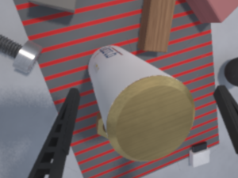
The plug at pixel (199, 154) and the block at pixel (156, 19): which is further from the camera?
plug
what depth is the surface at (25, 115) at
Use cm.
22.0
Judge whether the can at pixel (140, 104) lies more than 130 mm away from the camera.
no
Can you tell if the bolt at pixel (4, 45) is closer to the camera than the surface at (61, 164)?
no
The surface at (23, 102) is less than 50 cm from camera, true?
yes
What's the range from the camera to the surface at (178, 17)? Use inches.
8.6
